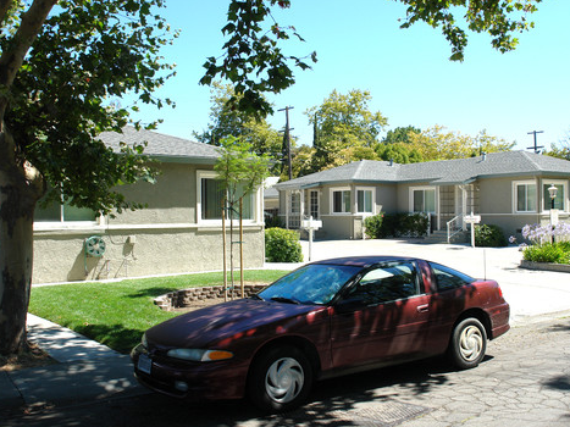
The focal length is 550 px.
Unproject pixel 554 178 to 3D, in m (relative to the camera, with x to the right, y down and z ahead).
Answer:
(12.64, -1.63, 25.51)

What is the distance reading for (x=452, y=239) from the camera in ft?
87.7

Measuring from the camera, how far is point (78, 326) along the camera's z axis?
8852 millimetres

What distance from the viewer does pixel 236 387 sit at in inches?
196

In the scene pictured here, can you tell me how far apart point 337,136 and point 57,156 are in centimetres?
4971

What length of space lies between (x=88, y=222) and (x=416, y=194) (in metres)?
21.3

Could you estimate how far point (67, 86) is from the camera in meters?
7.37

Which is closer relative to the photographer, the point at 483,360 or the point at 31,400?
the point at 31,400

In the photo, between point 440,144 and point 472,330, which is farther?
point 440,144

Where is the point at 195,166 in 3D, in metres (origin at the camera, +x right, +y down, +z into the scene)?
(-2.49, -1.31, 15.32)

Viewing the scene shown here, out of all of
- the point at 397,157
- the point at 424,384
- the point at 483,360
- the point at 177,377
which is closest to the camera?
the point at 177,377

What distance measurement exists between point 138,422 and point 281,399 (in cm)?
136

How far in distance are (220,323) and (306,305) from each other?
950 mm

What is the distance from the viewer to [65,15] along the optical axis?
7.77 metres

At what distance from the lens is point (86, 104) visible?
24.7ft

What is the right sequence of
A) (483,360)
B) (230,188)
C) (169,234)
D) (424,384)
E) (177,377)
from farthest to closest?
1. (169,234)
2. (230,188)
3. (483,360)
4. (424,384)
5. (177,377)

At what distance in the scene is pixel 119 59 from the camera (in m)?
7.63

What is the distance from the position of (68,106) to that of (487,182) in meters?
23.5

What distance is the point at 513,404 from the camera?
5.24 m

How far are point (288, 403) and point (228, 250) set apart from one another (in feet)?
35.7

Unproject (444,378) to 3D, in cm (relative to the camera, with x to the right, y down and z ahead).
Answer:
(184, 190, 627)

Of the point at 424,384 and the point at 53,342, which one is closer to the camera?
the point at 424,384

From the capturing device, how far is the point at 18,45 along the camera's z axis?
21.9 ft
